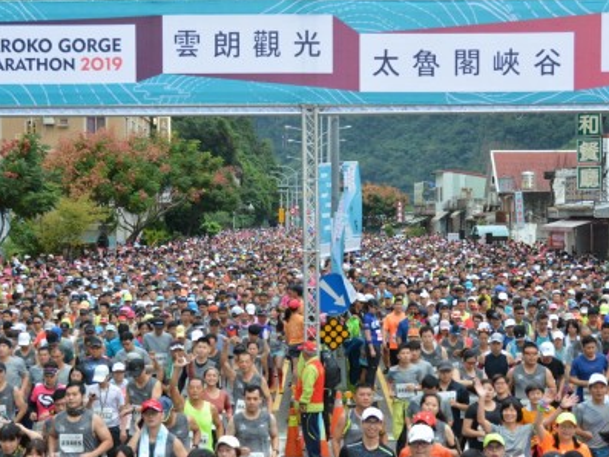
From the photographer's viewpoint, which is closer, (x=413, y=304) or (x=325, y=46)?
(x=325, y=46)

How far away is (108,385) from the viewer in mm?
10843

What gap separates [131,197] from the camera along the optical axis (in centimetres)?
5135

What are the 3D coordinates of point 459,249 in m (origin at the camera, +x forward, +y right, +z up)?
(56.93, 8.12, -1.09)

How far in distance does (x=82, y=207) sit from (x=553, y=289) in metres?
23.4

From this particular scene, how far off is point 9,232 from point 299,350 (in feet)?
98.0

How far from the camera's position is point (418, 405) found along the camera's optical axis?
10362 millimetres

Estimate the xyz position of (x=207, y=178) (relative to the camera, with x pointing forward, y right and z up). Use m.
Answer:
(61.29, -5.44, 2.79)

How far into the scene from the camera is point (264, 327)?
1770 centimetres

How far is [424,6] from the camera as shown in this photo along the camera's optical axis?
14130 millimetres

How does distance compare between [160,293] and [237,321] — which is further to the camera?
[160,293]

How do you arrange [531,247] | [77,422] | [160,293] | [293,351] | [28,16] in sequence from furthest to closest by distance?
[531,247] → [160,293] → [293,351] → [28,16] → [77,422]

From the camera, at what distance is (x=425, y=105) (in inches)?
557

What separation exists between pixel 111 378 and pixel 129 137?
47144 millimetres

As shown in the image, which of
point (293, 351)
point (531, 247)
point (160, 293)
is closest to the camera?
point (293, 351)

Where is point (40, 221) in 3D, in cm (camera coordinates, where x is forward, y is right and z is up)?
(4427, -1074, 27)

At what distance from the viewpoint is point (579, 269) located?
120 feet

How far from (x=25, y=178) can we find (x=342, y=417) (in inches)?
1158

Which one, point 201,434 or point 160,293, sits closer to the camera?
point 201,434

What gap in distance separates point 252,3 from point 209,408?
20.0ft

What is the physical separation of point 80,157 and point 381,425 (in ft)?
145

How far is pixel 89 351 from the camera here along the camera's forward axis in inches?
476

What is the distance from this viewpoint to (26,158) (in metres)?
37.4
